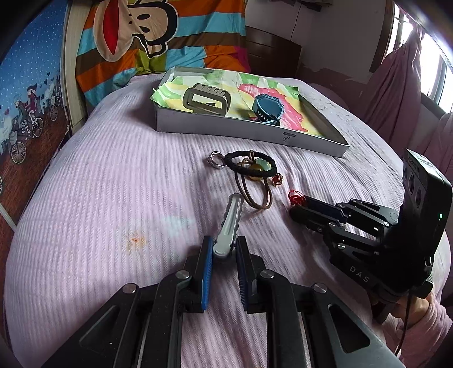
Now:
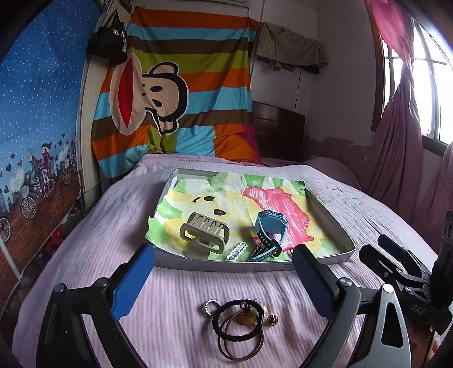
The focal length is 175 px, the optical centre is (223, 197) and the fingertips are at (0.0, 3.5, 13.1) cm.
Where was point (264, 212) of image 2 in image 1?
[261, 95]
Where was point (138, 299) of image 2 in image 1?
[141, 151]
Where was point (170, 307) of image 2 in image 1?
[175, 158]
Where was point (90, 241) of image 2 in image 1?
[90, 122]
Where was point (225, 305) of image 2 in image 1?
[233, 153]
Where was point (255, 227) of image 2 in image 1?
[253, 109]
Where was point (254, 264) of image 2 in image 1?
[257, 125]
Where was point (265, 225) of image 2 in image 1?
[263, 105]
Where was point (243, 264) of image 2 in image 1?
[246, 123]
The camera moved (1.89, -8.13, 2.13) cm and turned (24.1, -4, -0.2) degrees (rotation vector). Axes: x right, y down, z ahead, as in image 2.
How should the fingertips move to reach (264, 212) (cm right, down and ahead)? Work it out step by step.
In image 1: (261, 95)
Lens distortion: too large to triangulate
Depth by eye ≈ 28.6 cm
Right of the camera = (x - centre x) × depth / focal length = (264 - 223) × 28.6 / 175 = 6.7 cm
Down from the camera = (y - centre y) × depth / focal length = (212 - 197) × 28.6 / 175 = 2.5 cm
Offset = (right, down, depth) - fingertips = (6.7, 2.5, 28.6) - (0.0, 3.5, 13.1) = (6.7, -1.0, 15.5) cm
Would closing now pinch that exact spot? no
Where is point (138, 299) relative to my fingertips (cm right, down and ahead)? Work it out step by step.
In image 1: (141, 151)
Lens distortion: too large to triangulate
Depth by eye ≈ 13.9 cm
Right of the camera ≈ -8.7 cm
Down from the camera ≈ 10.4 cm
Offset = (right, down, depth) - fingertips = (-8.7, 10.4, 13.9) - (0.0, 3.5, 13.1) = (-8.7, 6.9, 0.8) cm
Would closing now pinch that exact spot? no
